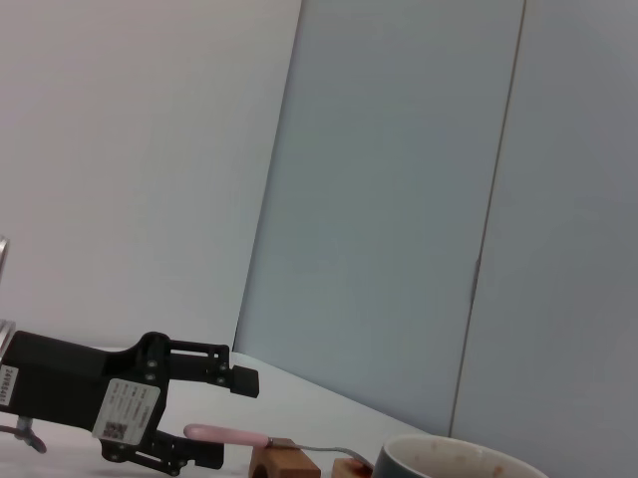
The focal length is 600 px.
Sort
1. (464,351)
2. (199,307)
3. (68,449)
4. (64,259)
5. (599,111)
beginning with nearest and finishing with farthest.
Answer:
1. (68,449)
2. (599,111)
3. (464,351)
4. (64,259)
5. (199,307)

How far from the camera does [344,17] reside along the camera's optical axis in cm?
86.4

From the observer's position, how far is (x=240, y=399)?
2.103 feet

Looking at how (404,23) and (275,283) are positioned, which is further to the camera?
(275,283)

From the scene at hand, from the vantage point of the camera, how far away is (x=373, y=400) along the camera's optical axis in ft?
2.403

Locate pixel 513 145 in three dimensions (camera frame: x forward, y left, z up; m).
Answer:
(0.654, -0.203, 0.102)

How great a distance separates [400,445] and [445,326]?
0.396m

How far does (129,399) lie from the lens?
1.170ft

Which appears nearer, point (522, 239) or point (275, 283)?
point (522, 239)

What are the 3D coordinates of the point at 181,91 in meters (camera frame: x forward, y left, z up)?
(0.816, 0.193, 0.201)

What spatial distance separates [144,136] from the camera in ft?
2.579

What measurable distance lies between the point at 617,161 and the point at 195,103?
21.00 inches

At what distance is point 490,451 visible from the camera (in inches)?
12.11

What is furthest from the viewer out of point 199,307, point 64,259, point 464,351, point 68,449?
point 199,307

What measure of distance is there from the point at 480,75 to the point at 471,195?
0.140 m

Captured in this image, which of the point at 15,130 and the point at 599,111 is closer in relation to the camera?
the point at 599,111

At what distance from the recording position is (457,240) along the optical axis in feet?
2.246

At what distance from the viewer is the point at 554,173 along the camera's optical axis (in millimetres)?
618

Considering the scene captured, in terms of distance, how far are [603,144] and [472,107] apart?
0.160 meters

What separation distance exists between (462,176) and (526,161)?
3.03 inches

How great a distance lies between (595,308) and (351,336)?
0.994 feet

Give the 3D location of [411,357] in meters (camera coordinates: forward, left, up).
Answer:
(0.705, -0.100, -0.136)

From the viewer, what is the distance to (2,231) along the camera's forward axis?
0.687 meters
